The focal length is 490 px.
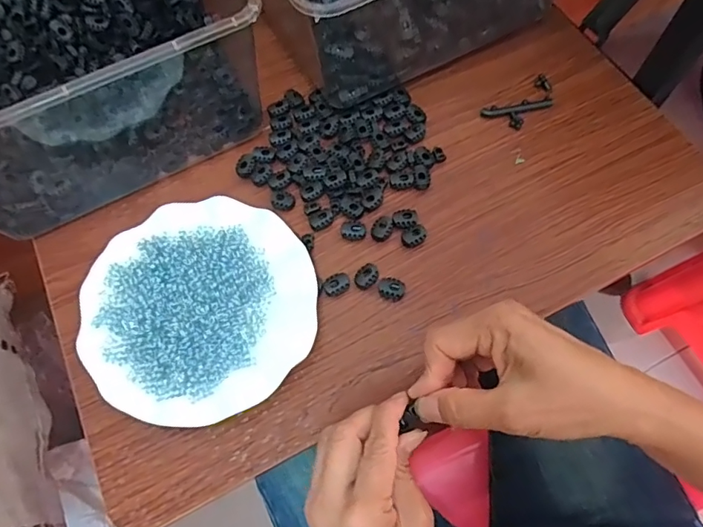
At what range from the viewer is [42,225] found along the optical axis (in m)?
0.43

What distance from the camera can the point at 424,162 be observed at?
0.45 m

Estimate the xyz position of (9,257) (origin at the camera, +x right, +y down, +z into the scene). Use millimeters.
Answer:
(-408, -8, 582)

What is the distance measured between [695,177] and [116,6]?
21.84 inches

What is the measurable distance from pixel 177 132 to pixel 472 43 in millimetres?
300

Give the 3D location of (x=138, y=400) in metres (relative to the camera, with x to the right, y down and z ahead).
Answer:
(-0.156, 0.100, 0.358)

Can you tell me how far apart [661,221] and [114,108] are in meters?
0.50

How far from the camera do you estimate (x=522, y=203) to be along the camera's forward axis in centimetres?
43.6

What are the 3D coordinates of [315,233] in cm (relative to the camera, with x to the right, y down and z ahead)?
(-3.2, -2.7, 43.2)

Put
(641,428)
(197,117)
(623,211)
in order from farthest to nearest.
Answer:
(197,117), (623,211), (641,428)

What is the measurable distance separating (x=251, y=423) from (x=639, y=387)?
0.872 ft

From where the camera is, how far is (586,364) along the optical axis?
0.875ft

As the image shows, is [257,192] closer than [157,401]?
No

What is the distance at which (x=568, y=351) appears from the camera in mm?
269

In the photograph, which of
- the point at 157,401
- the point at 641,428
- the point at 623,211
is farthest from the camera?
the point at 623,211

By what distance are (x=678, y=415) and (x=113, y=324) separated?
15.12 inches

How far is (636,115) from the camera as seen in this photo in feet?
1.52

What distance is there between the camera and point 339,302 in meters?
0.41

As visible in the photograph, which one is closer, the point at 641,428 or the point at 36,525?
the point at 641,428

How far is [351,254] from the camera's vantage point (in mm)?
425

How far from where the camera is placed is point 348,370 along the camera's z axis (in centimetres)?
39.4

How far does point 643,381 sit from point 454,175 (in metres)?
0.24

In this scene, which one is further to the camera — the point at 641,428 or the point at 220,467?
the point at 220,467
